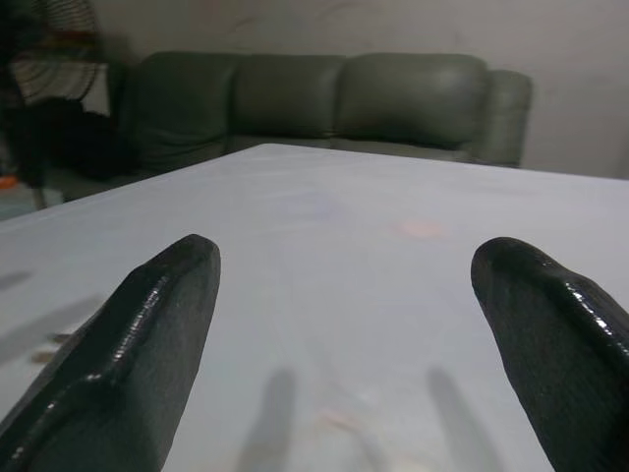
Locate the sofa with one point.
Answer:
(324,103)

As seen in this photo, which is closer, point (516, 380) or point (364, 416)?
point (516, 380)

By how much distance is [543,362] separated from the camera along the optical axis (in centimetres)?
7.4

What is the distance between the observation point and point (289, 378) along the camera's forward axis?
0.20 meters

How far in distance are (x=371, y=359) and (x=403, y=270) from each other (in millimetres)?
114

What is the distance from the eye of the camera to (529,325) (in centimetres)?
7.8

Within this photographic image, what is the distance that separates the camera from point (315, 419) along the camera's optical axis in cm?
18.1

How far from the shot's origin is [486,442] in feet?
0.56

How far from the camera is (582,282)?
0.240 feet

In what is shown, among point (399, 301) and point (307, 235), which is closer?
point (399, 301)

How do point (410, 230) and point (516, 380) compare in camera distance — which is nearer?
point (516, 380)

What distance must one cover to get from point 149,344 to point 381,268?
27.2 cm

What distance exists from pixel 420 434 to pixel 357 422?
2.8 centimetres

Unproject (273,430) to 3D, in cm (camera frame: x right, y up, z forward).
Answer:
(-1.7, -8.7, 17.4)

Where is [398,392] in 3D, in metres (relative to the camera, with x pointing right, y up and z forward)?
(0.042, -0.079, 0.197)

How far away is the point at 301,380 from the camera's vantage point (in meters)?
0.20

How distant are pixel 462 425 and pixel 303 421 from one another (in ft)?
0.23

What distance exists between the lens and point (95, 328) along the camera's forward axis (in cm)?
6.1
